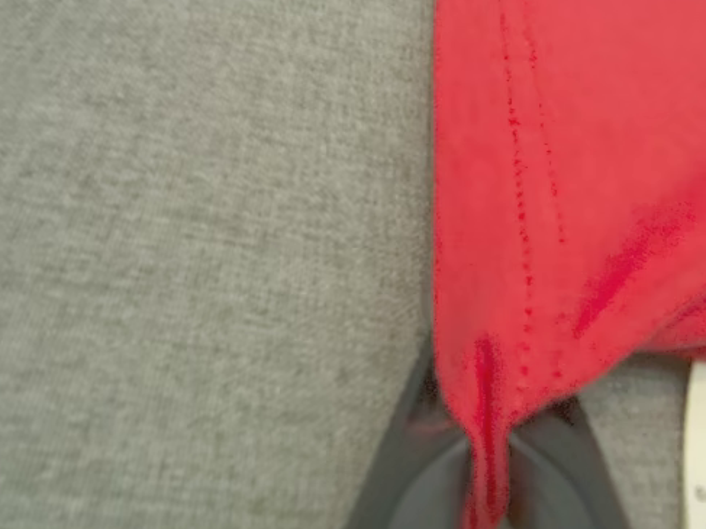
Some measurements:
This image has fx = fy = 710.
What's the camera depth reading for the spot at pixel (334, 203) in metres?
=> 0.110 m
What's the depth to the spot at pixel (574, 126) in metres?
=> 0.119 m
How far back from the lens is the spot at pixel (263, 74) in metres?
=> 0.125 m
Can you measure the spot at pixel (347, 197) to the spot at pixel (574, 126) in metres?
=> 0.042 m
What is the depth value of the spot at pixel (677, 284) in metres?
=> 0.099 m
